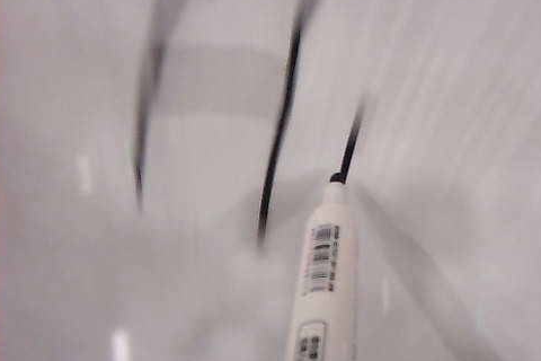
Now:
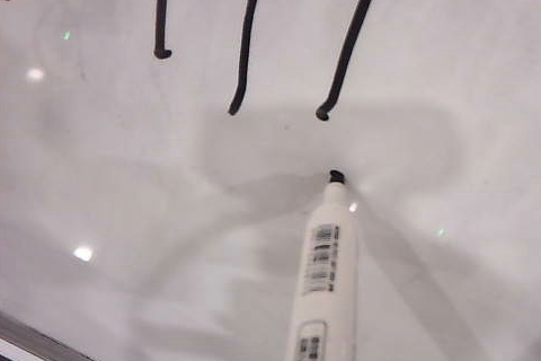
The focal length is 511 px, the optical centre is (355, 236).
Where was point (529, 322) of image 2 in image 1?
out of view
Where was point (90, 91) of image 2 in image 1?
[205, 261]
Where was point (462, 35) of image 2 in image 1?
[510, 216]
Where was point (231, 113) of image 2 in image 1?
hidden
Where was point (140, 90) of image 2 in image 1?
[246, 259]
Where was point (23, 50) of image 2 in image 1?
[151, 231]
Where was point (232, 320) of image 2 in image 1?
out of view
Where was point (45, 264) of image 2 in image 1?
out of view
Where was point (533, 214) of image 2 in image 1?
out of view
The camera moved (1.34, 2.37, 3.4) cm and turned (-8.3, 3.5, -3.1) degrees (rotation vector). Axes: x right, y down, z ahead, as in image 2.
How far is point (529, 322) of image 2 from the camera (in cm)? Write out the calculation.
Same point in image 1: out of view, so can't triangulate
Depth: about 17.9 cm
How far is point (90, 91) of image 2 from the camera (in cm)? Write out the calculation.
Same point in image 1: (205, 261)
Lens distortion: small
Corrected for the turn = (205, 261) rotated by (8.3, -3.5, 3.1) degrees = (170, 177)
Shift in y = 177 - 91 = 86 px
Pixels from centre = 177 - 236 = -59 px
Depth = (focal length * move down - pixels from centre * move ahead) / shift = (511 * 2.37 - (-59) * 3.4) / 86 = (1211.07 - (-200.6)) / 86 = 1411.67 / 86 = 16.4 cm
